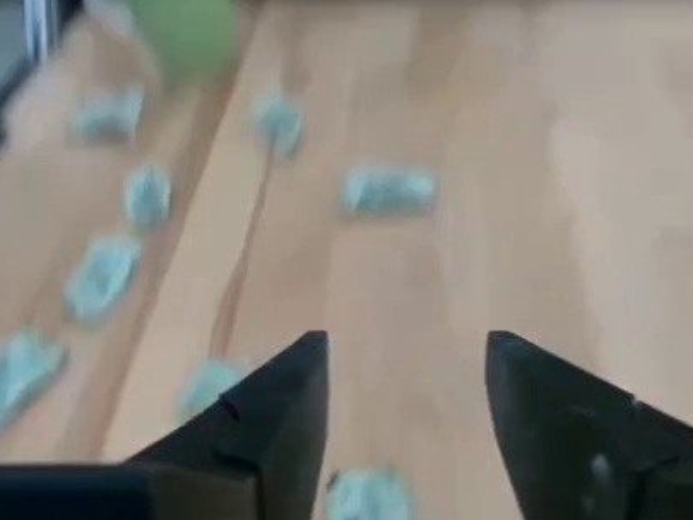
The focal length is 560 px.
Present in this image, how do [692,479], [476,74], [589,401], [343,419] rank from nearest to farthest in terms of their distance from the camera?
[692,479] < [589,401] < [343,419] < [476,74]

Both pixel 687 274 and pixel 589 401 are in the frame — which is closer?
pixel 589 401

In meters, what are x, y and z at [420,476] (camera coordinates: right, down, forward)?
(0.032, 0.094, 0.239)

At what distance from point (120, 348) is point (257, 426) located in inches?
9.84

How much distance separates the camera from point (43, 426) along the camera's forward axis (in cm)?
26.6

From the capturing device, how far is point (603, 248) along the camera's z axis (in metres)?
0.309

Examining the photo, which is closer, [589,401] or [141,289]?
[589,401]

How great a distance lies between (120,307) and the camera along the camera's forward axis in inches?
12.10

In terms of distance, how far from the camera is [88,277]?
1.048 ft

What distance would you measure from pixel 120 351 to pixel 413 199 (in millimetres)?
188

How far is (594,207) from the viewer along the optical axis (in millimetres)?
328

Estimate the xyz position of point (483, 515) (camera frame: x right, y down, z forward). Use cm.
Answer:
(5.6, 10.5, 22.7)

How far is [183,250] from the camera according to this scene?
331mm

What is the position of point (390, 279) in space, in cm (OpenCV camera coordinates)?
(2.5, 1.1, 30.6)

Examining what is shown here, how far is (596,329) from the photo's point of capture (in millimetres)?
277

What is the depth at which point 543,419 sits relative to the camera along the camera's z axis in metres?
0.080

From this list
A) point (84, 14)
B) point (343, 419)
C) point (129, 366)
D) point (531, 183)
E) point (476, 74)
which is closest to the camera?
point (343, 419)

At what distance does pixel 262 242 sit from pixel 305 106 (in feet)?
0.438

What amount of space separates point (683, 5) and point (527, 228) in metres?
0.306

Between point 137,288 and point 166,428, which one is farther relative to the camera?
point 137,288

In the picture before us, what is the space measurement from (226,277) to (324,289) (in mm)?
57

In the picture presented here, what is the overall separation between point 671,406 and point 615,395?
0.212 m

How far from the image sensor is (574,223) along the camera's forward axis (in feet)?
1.057
